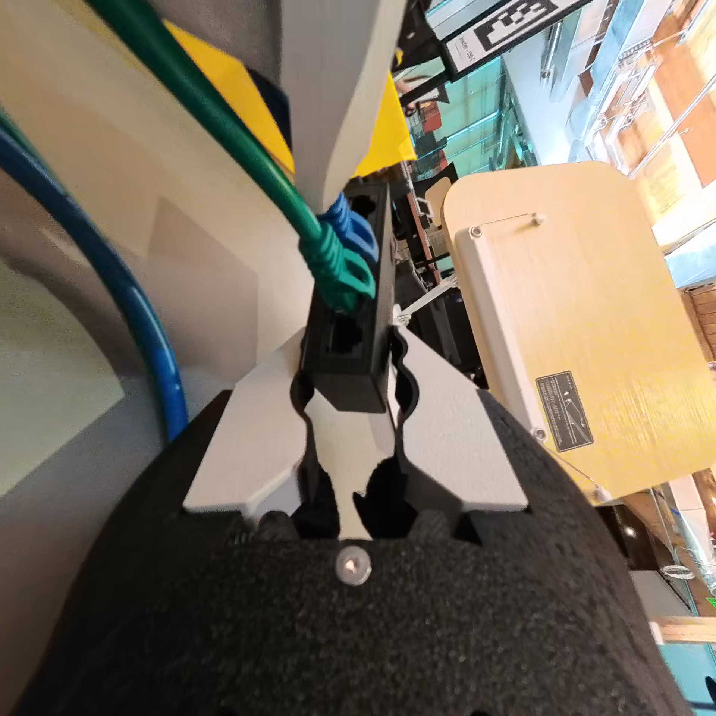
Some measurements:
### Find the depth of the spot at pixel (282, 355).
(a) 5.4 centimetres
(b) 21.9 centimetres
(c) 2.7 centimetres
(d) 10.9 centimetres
(d) 10.9 centimetres

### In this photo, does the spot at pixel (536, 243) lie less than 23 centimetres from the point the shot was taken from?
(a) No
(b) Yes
(a) No

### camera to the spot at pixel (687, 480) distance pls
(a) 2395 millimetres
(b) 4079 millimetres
(b) 4079 millimetres

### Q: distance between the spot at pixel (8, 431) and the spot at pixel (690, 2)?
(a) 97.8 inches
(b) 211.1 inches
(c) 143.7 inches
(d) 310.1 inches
(b) 211.1 inches

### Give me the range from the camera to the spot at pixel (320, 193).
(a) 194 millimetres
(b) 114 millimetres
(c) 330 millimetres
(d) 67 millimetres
(d) 67 millimetres

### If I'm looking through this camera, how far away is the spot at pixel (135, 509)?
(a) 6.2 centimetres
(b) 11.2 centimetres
(a) 6.2 centimetres

